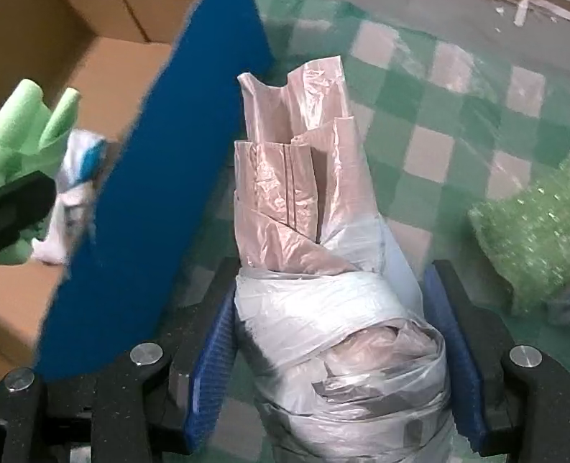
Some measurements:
How much farther from the camera is the spot at pixel (98, 158) than the spot at pixel (148, 111)?

approx. 10.1 cm

How far is the spot at pixel (222, 304) located from the spot at pixel (196, 197)?

approx. 19.0 cm

Estimate depth: the green sparkly pouch located at (545, 231).

approx. 25.1 cm

Could you figure out which of the spot at pixel (121, 334) and the spot at pixel (222, 304) is farther away?

the spot at pixel (121, 334)

